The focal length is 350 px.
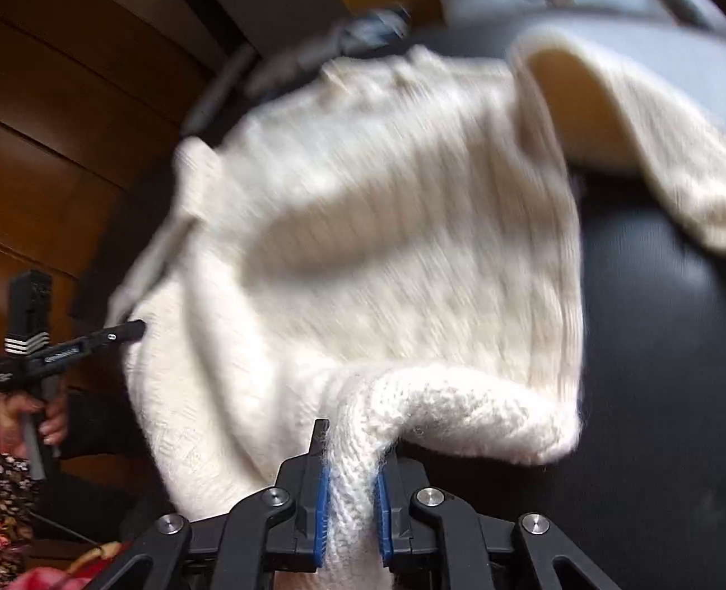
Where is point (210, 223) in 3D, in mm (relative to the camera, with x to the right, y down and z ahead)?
(-165, -82, 350)

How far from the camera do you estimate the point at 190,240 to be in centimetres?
36.0

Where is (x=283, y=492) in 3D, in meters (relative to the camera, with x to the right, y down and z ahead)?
(-0.020, 0.051, 0.077)

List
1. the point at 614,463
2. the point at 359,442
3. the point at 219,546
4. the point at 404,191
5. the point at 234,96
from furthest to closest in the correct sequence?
the point at 234,96 → the point at 404,191 → the point at 614,463 → the point at 359,442 → the point at 219,546

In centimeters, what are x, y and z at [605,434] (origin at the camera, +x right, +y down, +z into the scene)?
(12.9, 6.8, 13.8)

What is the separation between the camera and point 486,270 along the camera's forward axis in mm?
190

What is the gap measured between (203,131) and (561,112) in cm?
67.8

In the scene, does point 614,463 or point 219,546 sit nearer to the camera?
point 219,546

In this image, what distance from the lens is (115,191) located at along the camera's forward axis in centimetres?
104.9

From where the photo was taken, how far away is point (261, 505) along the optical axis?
7.1 centimetres

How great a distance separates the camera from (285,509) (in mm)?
71

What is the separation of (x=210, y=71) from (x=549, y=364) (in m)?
1.822

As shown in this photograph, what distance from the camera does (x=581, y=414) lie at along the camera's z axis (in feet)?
0.491

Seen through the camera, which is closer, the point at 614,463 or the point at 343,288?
the point at 614,463

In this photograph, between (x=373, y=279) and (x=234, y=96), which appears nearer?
(x=373, y=279)

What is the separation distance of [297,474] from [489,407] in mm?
66

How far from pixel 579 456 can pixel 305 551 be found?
0.153 meters

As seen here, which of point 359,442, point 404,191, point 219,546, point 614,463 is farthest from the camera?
point 404,191

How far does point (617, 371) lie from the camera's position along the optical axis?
14.7 cm

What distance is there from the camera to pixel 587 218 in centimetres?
18.2

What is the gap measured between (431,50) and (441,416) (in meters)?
0.398

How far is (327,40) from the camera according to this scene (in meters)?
0.667
